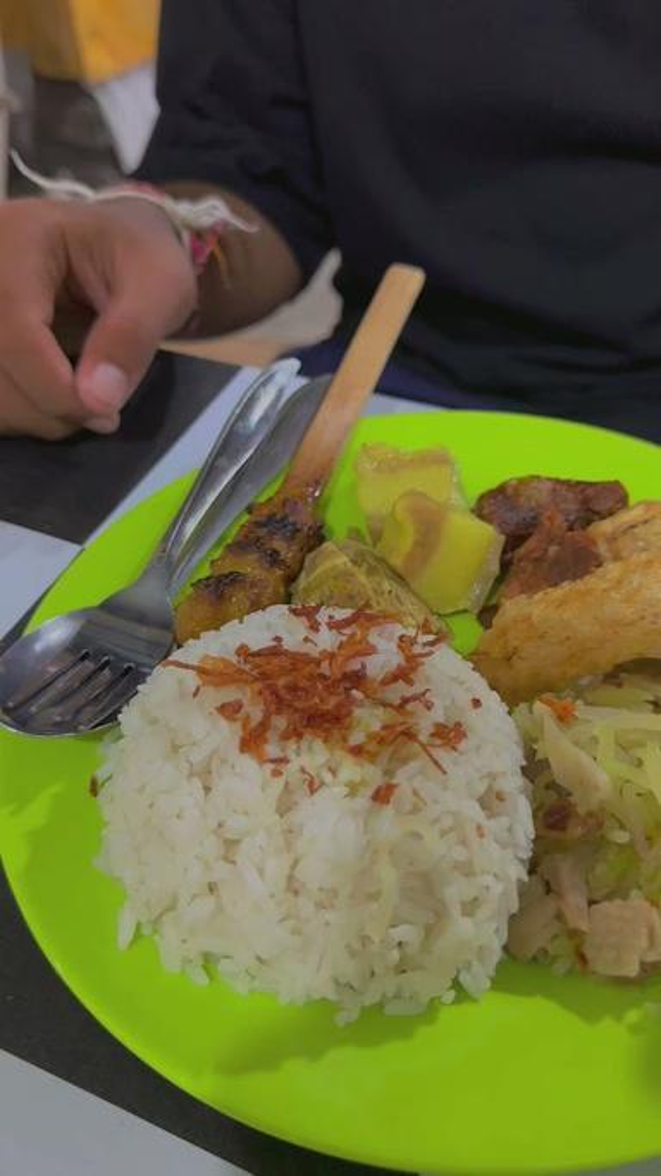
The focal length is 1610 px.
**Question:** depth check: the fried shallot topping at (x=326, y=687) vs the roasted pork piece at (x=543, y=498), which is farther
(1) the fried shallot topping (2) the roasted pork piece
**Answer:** (2)

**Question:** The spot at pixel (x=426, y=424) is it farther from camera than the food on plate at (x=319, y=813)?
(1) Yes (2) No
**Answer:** (1)

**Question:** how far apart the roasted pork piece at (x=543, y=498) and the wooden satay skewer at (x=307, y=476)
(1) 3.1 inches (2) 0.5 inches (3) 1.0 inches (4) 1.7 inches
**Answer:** (1)

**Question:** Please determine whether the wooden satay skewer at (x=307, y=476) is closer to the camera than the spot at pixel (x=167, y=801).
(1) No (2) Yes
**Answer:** (1)

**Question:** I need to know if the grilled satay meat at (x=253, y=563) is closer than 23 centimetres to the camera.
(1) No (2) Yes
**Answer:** (1)

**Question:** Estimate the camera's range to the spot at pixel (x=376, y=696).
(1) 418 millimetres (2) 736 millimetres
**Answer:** (1)

